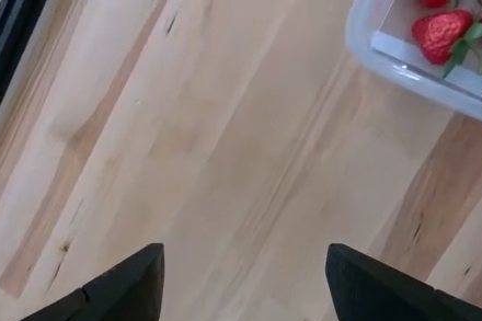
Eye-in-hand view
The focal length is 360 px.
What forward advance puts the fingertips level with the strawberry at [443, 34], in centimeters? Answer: 13.9cm
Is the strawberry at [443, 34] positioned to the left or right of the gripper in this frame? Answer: right
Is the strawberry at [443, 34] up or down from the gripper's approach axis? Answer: up
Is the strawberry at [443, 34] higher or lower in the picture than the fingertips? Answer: higher
